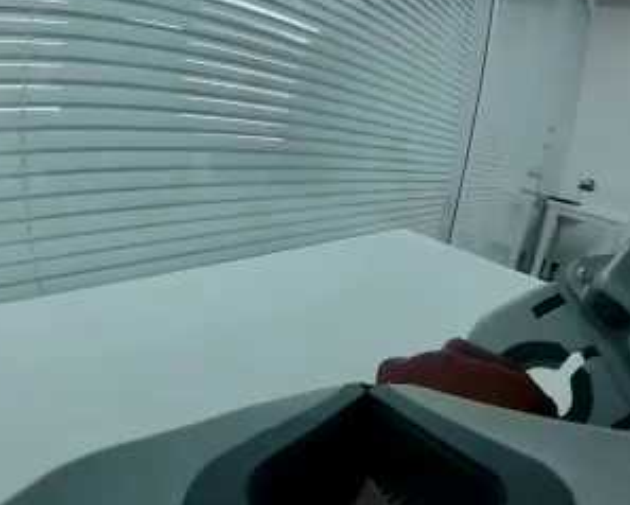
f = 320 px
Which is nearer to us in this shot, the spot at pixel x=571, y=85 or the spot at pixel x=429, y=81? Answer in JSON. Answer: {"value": "spot at pixel x=429, y=81"}
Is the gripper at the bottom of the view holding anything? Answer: Nothing clearly visible
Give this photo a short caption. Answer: White table beside closed window blinds
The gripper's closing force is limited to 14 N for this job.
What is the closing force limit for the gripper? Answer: The closing force limit is 14 N.
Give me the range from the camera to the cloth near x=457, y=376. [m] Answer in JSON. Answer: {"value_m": 0.135}
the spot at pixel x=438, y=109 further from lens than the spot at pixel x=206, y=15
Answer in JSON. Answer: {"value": true}
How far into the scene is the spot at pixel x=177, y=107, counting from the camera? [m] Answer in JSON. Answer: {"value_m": 0.351}
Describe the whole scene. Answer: A white tabletop stretches out in front of a wall of horizontal blinds, with parts of a gripper along the bottom edge. A dark red, soft-looking item sits near the lower right, next to a grey and black mechanical part. Further back on the right there is a pale wall and some white furniture.
